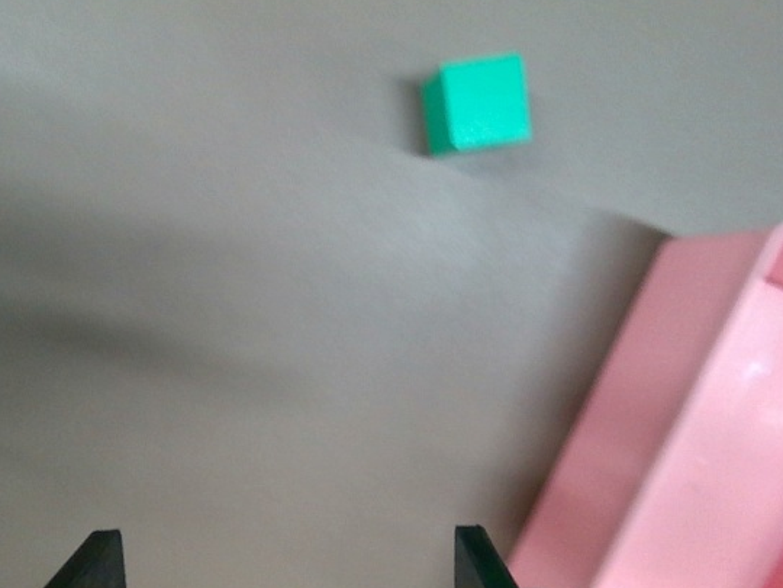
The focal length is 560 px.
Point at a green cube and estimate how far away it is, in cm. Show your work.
Position in the image: (476, 100)
Endpoints: (425, 111), (529, 97)
Apparent size = √((529 − 425)² + (111 − 97)²) = 105 px
True size ≈ 6.4 cm
Depth = focal length × true size / apparent size = 560 × 6.4 / 105 = 34.1 cm
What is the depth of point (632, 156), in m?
0.40
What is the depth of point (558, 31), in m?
0.37
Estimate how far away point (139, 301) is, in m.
0.38
